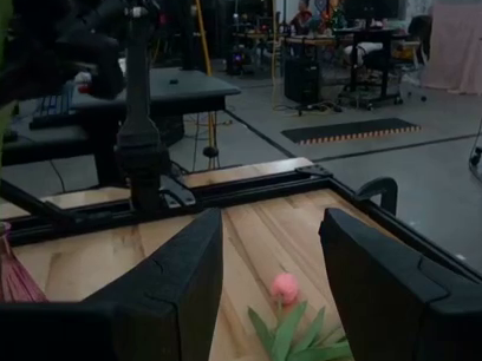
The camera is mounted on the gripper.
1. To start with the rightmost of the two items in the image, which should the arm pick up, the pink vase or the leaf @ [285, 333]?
The leaf
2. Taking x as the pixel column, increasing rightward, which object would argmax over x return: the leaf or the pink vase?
The leaf
